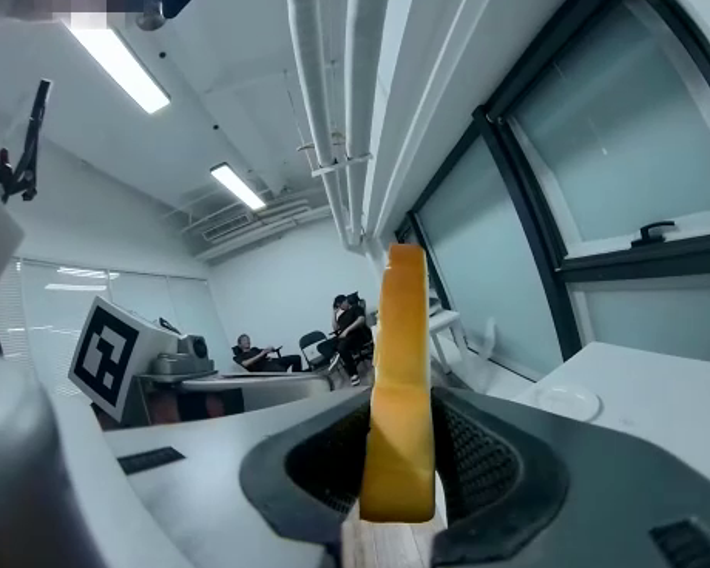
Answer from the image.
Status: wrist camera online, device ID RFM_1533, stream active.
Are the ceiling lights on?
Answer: Yes, they are on.
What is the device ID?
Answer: The device ID is RFM_1533.
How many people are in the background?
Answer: There are two people in the background.
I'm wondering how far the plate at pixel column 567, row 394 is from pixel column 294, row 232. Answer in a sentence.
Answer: The actual distance between pixel column 294, row 232 and the plate at pixel column 567, row 394 is close to 4.53 m.
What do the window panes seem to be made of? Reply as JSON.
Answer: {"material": "glass"}
